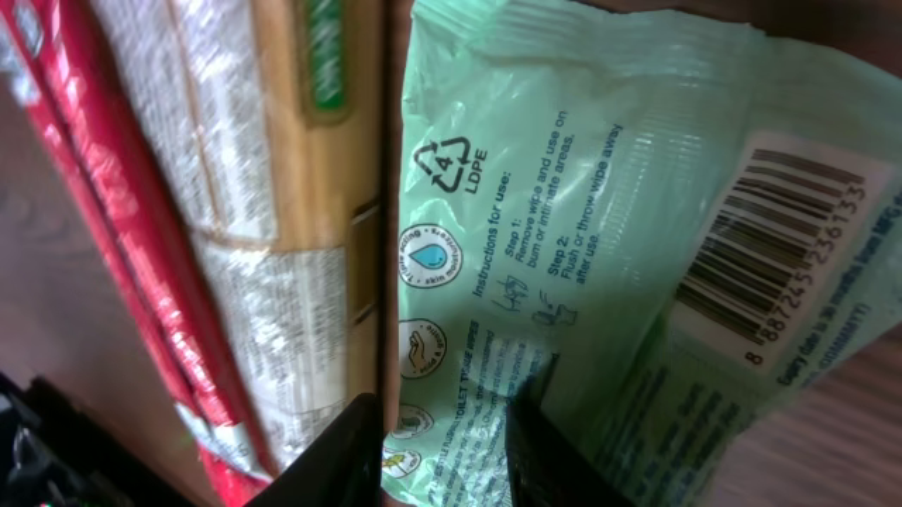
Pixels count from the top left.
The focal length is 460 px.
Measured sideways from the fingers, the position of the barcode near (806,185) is 52 millimeters right.
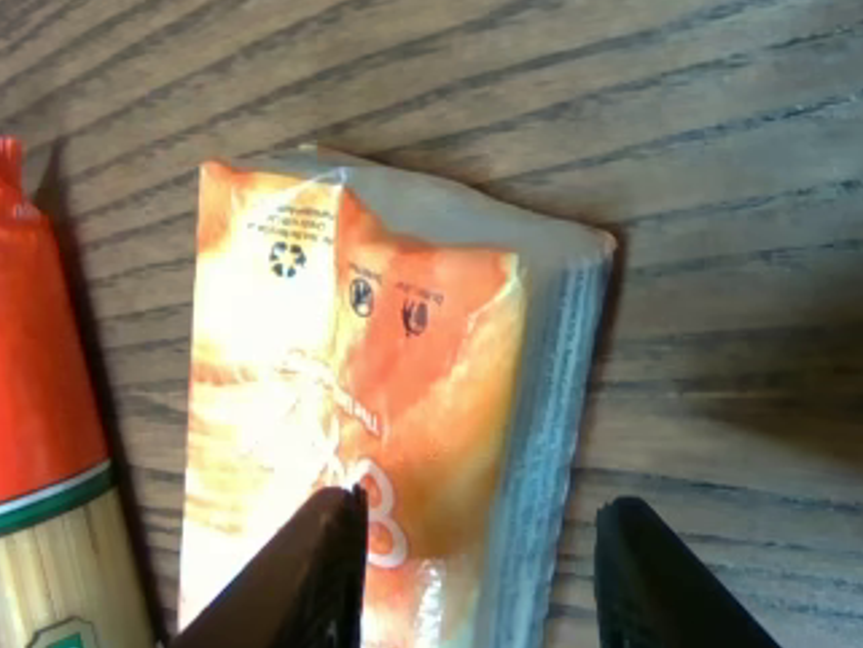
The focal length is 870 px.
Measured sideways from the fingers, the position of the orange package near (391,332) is 10 millimeters left.
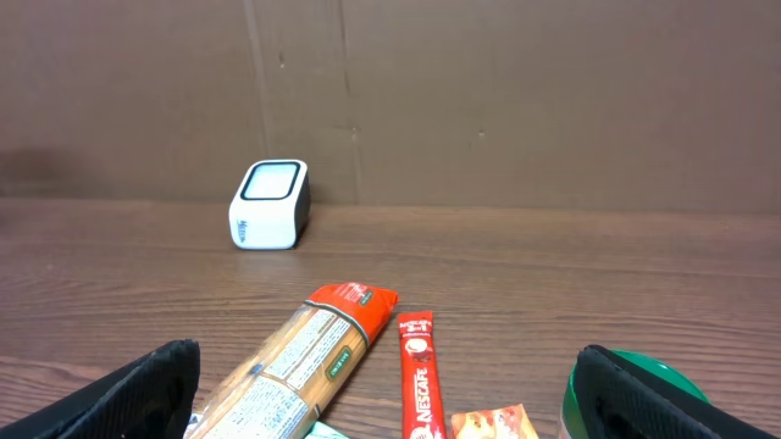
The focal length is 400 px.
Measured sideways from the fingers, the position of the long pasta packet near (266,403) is 81 millimeters left.
